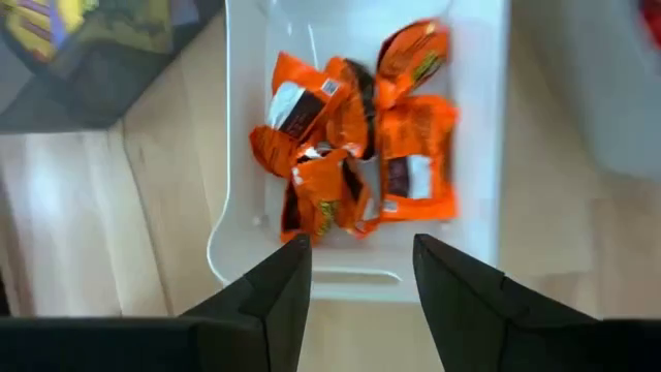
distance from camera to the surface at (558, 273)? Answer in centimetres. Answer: Somewhere near 22.8 cm.
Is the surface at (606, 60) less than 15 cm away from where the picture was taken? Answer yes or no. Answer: No
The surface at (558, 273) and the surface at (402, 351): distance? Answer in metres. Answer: roughly 0.122 m
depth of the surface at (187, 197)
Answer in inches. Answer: The camera is 9.8 in from the surface at (187, 197).
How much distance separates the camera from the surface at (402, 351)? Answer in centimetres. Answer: That's 24.3 cm.
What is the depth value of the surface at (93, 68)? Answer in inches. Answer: The depth is 7.5 in.
